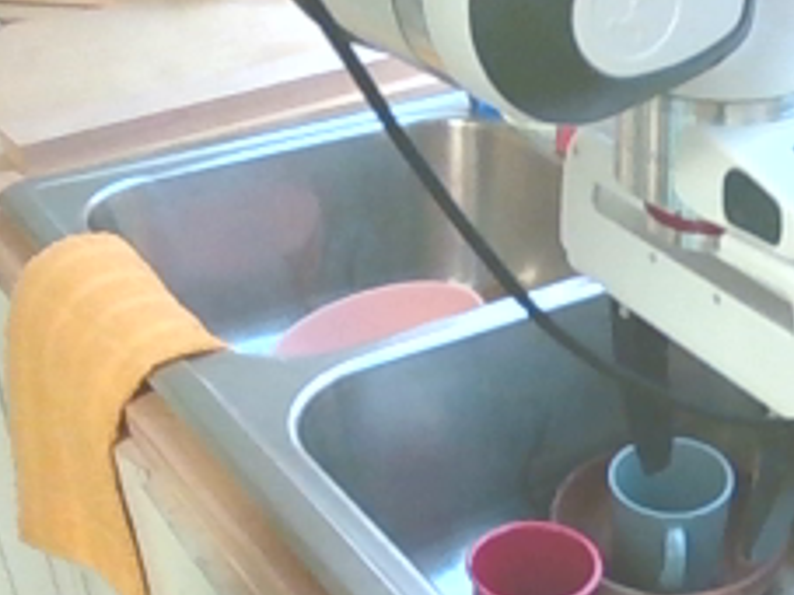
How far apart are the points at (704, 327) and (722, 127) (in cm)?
9.9
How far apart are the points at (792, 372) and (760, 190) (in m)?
0.079
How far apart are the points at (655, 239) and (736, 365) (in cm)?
6.9
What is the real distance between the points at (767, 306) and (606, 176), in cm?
11.1
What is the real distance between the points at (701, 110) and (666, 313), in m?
0.117
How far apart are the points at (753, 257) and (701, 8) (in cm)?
10.7
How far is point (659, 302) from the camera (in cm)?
60.3
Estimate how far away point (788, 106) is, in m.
0.503
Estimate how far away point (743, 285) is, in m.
0.550
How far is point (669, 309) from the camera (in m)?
0.597
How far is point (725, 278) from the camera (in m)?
0.559
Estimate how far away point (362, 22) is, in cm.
48.2
